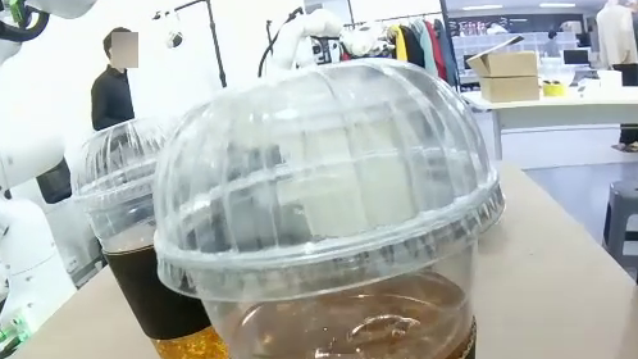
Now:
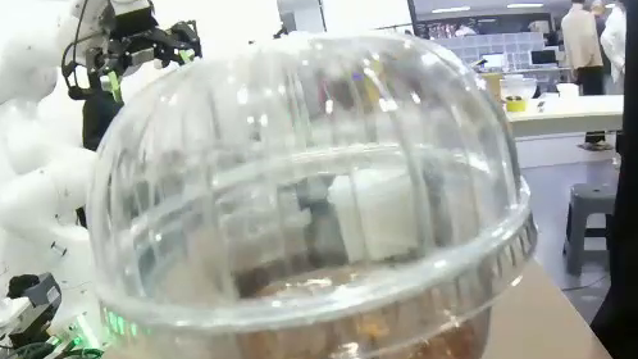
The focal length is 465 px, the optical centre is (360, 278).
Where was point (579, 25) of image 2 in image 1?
[615, 19]
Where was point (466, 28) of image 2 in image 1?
[498, 27]
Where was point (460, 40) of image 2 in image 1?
[491, 38]
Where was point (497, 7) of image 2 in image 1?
[529, 6]
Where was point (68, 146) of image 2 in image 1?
[21, 108]
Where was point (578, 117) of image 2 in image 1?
[623, 105]
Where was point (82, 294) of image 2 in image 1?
[27, 281]
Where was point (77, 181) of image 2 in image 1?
[21, 147]
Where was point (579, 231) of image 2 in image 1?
[618, 233]
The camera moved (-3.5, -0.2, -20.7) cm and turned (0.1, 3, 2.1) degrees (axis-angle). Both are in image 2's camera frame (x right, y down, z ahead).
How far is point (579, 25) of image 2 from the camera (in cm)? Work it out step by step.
In image 1: (615, 19)
Lens distortion: too large to triangulate
Depth ≈ 403.6 cm
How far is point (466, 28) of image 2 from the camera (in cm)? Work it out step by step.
In image 1: (498, 27)
Lens distortion: too large to triangulate
Depth ≈ 465.3 cm
